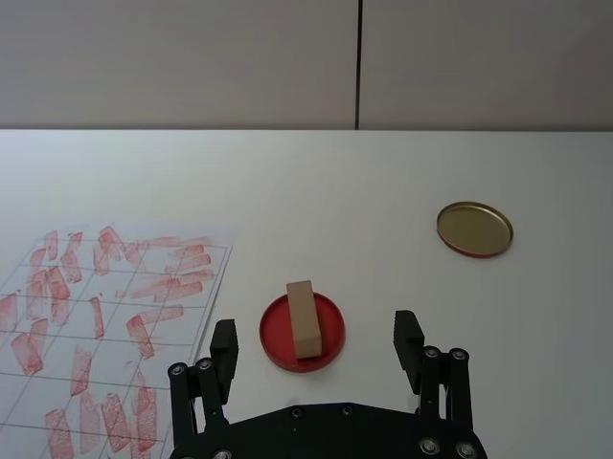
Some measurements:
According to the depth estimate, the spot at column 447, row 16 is 34 cm from the camera.
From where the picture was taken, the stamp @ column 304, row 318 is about 25 cm away.
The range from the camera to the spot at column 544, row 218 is 34 cm.
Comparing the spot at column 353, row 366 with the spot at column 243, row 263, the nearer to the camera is the spot at column 353, row 366.
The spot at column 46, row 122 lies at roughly 49 cm from the camera.
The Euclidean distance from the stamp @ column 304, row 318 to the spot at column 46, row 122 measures 46 cm.
